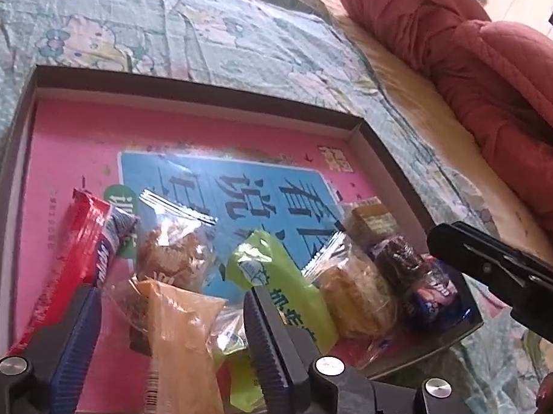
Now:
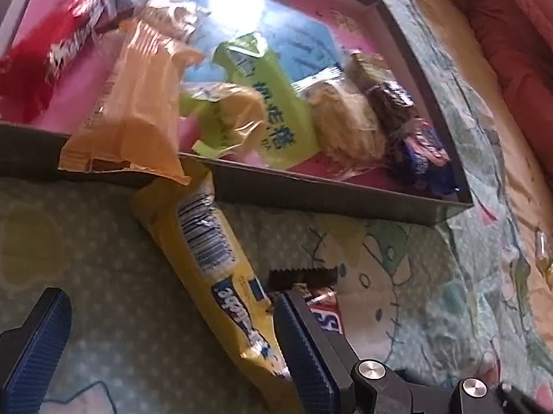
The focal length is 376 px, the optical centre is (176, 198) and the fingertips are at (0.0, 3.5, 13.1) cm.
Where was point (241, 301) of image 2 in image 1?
out of view
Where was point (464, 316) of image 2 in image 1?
out of view
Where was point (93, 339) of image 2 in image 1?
out of view
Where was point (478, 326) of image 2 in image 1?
out of view
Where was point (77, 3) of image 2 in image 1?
[80, 246]
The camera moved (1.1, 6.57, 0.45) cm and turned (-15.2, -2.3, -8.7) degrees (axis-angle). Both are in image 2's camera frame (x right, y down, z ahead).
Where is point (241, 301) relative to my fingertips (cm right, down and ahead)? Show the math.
In image 1: out of view, so can't triangulate
Estimated depth ≈ 12.9 cm
Right of the camera ≈ 2.3 cm
Down from the camera ≈ 3.7 cm
Offset = (right, down, depth) − fingertips = (2.3, 3.7, 12.9) − (0.0, 3.5, 13.1) = (2.3, 0.2, -0.2) cm
Is that point where the fingertips would close? maybe
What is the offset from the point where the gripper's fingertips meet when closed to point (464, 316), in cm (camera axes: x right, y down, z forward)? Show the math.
In image 1: out of view, so can't triangulate
Estimated depth ≈ 18.5 cm
Right of the camera ≈ 19.1 cm
Down from the camera ≈ 7.9 cm
Offset = (right, down, depth) − fingertips = (19.1, 7.9, 18.5) − (0.0, 3.5, 13.1) = (19.1, 4.4, 5.4) cm
Is that point where the fingertips would close? no
